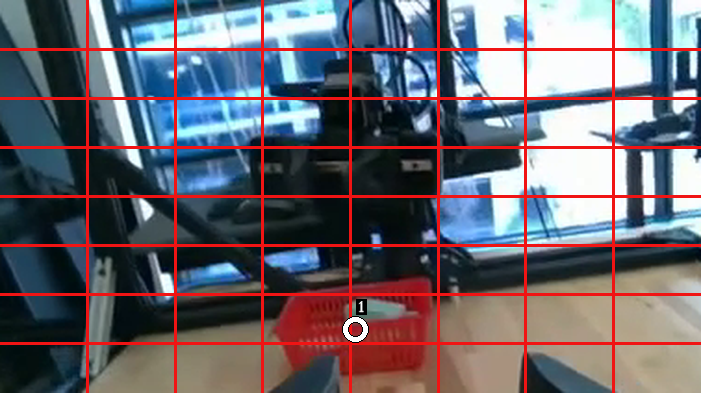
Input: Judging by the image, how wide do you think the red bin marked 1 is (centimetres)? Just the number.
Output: 14.8
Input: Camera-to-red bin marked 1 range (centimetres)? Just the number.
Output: 56.5
